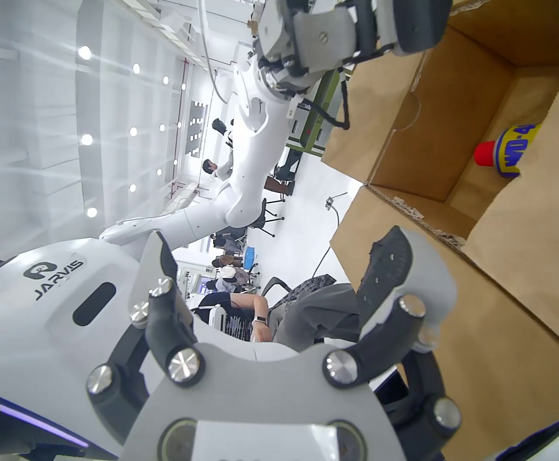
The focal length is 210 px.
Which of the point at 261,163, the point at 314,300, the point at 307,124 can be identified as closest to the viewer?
the point at 261,163

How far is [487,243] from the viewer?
14.7 centimetres

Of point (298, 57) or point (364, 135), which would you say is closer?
point (298, 57)

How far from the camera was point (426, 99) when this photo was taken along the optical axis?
267 mm

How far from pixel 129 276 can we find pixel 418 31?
0.441 meters

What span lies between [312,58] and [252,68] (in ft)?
0.397

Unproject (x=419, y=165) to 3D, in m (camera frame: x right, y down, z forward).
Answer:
(0.236, -0.096, 0.313)

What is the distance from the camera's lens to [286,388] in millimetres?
53

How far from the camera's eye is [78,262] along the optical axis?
0.917 feet

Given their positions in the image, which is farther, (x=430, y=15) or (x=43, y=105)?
(x=43, y=105)

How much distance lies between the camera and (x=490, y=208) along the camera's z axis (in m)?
0.149

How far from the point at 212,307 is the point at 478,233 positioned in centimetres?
106.7

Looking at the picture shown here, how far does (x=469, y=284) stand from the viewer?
15.3 cm

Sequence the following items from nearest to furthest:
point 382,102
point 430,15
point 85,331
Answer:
point 430,15 < point 85,331 < point 382,102

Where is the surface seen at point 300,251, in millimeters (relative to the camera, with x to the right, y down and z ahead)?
(375, 304, 2554)

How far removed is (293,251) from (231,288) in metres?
1.740

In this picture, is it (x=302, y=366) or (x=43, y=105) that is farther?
(x=43, y=105)

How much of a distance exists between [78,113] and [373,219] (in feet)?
18.168

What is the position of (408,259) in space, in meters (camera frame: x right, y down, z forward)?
(0.052, 0.012, 0.076)

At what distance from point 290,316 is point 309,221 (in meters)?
1.753

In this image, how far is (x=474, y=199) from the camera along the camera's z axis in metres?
0.292

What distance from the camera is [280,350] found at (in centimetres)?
39.6

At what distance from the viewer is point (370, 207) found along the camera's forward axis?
0.970 ft
